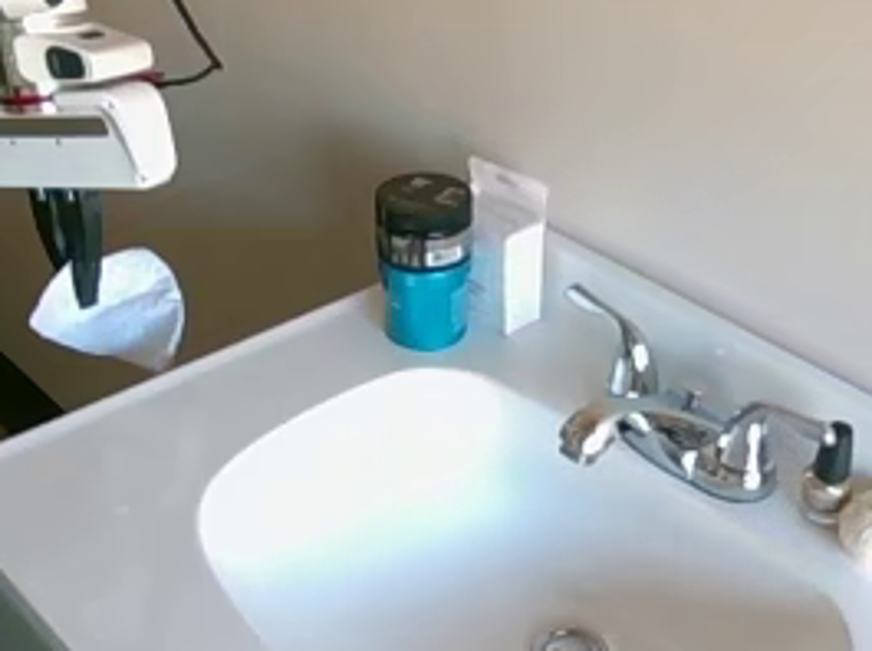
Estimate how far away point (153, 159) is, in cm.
92.4
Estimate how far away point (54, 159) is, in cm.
95.0
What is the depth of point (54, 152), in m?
0.948
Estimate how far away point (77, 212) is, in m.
0.970
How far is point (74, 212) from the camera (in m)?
0.971
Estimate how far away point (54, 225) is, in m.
0.984
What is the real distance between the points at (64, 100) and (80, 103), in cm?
1.2
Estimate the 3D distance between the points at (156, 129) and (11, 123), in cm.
12.2
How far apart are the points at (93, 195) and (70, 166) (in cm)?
3.6
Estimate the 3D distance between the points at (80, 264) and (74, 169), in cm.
8.0
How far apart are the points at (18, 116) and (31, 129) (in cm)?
1.4
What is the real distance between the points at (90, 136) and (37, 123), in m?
0.051
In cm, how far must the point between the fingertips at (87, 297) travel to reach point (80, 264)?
3.5
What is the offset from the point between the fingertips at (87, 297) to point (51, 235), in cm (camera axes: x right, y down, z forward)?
-2.0, -4.7, -2.4
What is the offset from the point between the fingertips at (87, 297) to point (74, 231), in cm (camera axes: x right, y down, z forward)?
0.2, -4.8, -3.5
